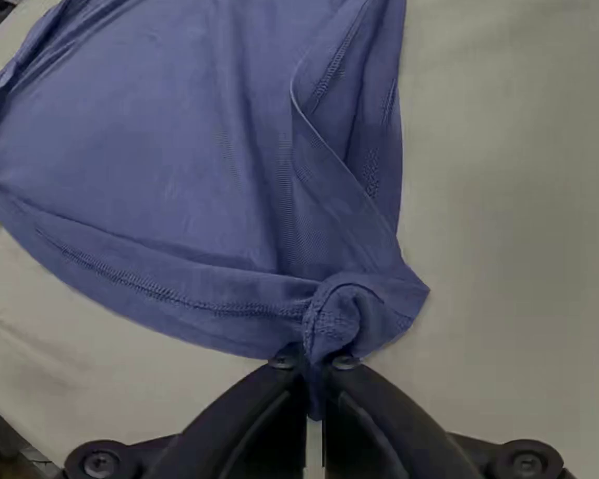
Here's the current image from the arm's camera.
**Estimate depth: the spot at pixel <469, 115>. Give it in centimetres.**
About 12.6 cm.

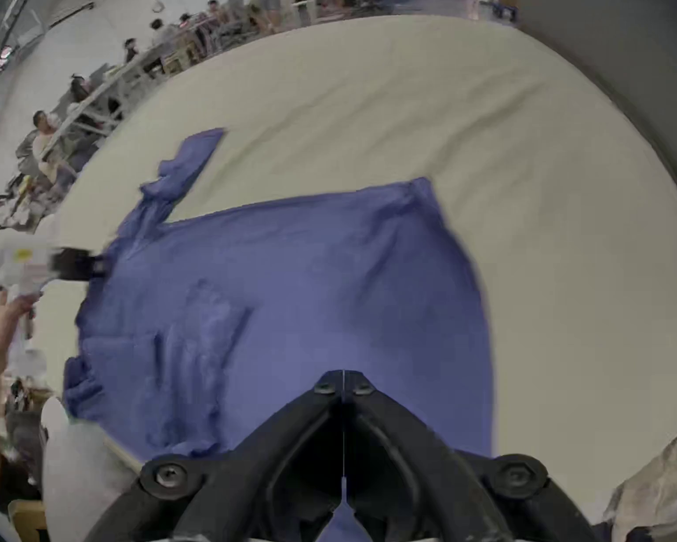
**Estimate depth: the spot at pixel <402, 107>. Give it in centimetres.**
About 31.9 cm.

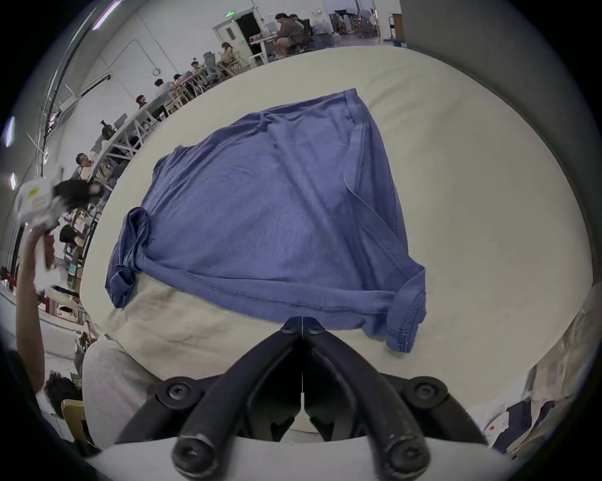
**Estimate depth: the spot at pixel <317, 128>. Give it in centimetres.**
About 23.4 cm.

